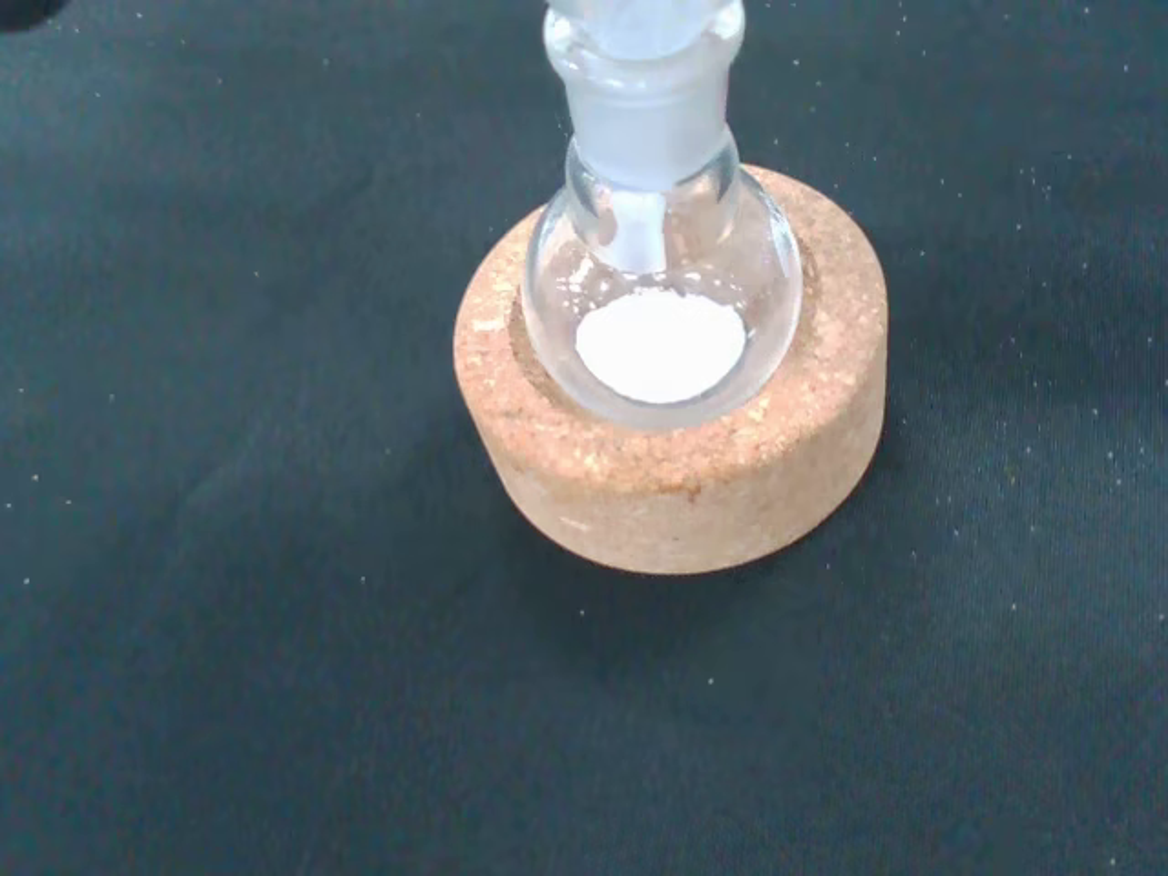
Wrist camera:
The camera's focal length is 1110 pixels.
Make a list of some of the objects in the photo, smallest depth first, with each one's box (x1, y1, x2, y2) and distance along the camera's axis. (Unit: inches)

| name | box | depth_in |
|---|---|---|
| round cork ring stand | [454, 168, 887, 575] | 7.2 |
| clear glass flask | [522, 0, 803, 429] | 7.4 |
| white powder | [577, 288, 746, 403] | 7.6 |

